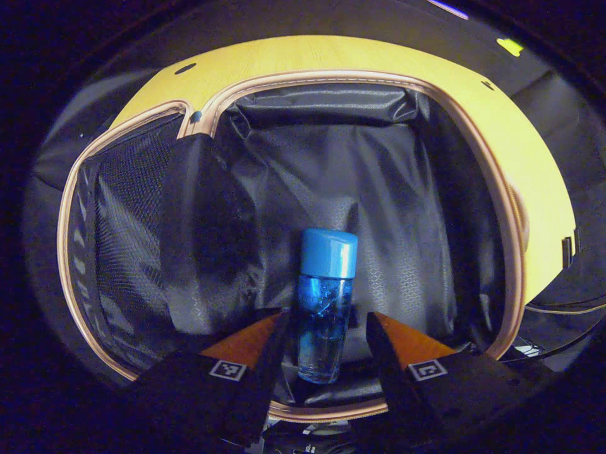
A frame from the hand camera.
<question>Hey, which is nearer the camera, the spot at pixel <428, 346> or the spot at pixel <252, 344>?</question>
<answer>spot at pixel <428, 346></answer>
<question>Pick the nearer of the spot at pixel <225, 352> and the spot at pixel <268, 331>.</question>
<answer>spot at pixel <225, 352></answer>
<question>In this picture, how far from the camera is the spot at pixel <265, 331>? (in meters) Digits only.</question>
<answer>0.114</answer>
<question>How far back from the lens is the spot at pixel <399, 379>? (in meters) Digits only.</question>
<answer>0.057</answer>
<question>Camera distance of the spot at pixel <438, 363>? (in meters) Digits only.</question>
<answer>0.054</answer>
